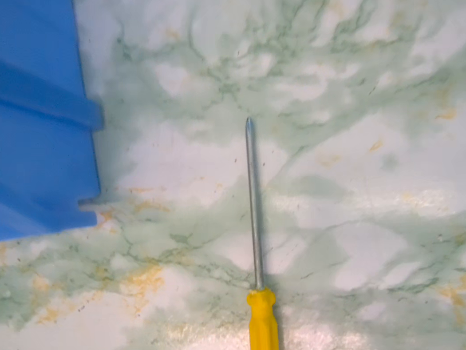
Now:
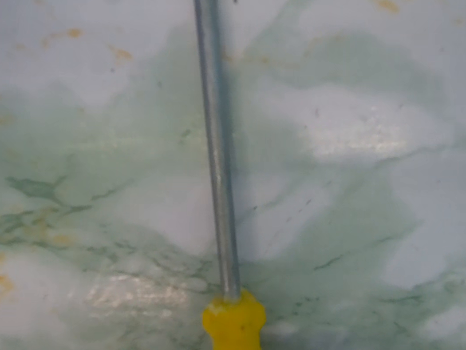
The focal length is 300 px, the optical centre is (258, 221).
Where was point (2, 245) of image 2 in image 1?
[162, 263]
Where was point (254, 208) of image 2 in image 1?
[272, 248]
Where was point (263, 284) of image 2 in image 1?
[276, 285]
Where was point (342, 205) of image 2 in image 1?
[312, 247]
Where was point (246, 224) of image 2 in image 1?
[268, 256]
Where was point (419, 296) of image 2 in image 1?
[355, 294]
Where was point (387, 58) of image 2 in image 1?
[327, 185]
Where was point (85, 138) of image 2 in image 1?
[201, 218]
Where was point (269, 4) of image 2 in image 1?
[277, 166]
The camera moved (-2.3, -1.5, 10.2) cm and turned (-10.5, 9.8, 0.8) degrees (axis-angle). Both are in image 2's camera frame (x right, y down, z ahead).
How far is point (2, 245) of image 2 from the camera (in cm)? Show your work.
In image 1: (162, 263)
Lens distortion: small
With the camera's turn undone = (162, 263) rotated by (10.5, -9.8, -0.8) degrees = (103, 210)
Shift in x = 103 - 2 = 101 px
Pixels from centre = 103 - 258 = -155 px
Depth = (focal length · move right - pixels from centre · move ahead) / shift = (300 · (-2.3) - (-155) · 10.2) / 101 = (-690 - (-1581)) / 101 = 891 / 101 = 8.8 cm
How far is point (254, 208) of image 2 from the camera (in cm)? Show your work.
In image 1: (272, 248)
Lens distortion: small
With the camera's turn undone = (272, 248) rotated by (10.5, -9.8, -0.8) degrees = (220, 193)
Shift in x = 220 - 254 = -34 px
Pixels from centre = 220 - 258 = -38 px
Depth = (focal length · move right - pixels from centre · move ahead) / shift = (300 · (-2.3) - (-38) · 10.2) / (-34) = (-690 - (-387.6)) / (-34) = -302.4 / (-34) = 8.9 cm
